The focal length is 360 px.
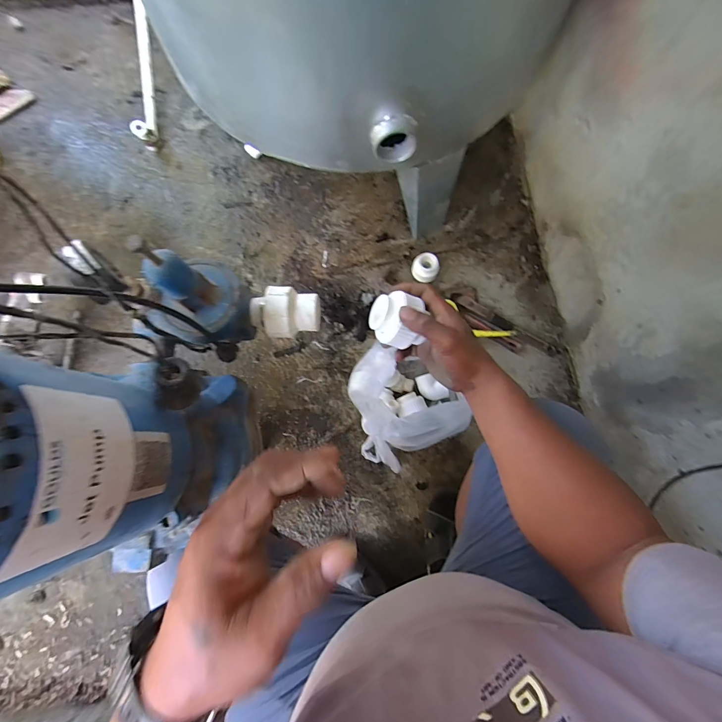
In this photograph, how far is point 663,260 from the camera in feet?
1.77

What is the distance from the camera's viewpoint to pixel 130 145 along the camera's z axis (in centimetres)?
89.6

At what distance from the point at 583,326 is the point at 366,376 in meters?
0.46

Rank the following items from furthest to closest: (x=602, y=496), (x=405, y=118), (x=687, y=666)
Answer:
1. (x=405, y=118)
2. (x=602, y=496)
3. (x=687, y=666)

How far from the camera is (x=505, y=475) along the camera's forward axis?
0.39m

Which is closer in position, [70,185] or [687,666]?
[687,666]

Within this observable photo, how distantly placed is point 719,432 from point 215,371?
2.934 ft

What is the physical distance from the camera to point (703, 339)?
0.50 m

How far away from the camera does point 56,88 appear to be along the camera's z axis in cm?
91.8

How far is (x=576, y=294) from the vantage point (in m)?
0.74

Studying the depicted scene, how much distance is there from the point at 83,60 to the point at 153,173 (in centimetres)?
37.7

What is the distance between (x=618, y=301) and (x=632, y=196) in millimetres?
172

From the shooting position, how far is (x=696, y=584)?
0.26 metres

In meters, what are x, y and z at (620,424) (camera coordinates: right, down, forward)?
(0.494, 0.121, 0.682)

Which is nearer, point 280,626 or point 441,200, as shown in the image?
point 280,626

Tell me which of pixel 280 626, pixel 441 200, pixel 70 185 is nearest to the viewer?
pixel 280 626

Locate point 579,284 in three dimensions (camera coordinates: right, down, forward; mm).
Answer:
(446, -157, 733)

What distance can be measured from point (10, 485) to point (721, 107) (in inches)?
29.40

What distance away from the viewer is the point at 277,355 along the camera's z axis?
82.2 cm

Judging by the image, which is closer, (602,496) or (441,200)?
(602,496)

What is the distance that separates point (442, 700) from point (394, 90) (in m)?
0.70

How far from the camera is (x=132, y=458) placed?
0.796 ft

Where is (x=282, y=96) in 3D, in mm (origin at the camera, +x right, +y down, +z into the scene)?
(-125, -421, 570)
